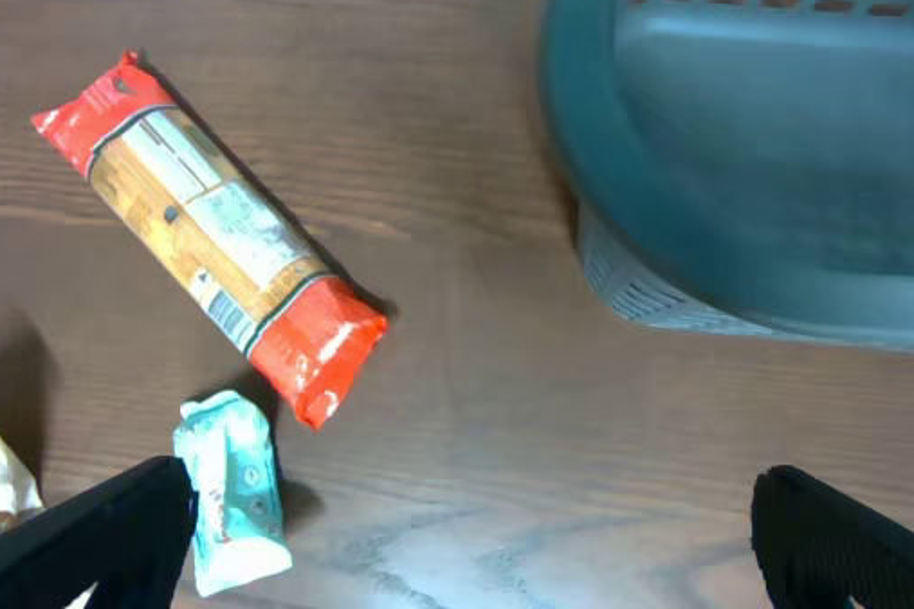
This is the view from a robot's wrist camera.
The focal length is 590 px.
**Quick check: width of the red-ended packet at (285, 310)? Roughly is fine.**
Close to 8 cm.

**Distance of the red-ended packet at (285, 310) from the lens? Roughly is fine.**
Roughly 37 cm from the viewpoint.

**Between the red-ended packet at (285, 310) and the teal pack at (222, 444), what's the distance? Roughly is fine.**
Best guess: 9 cm.

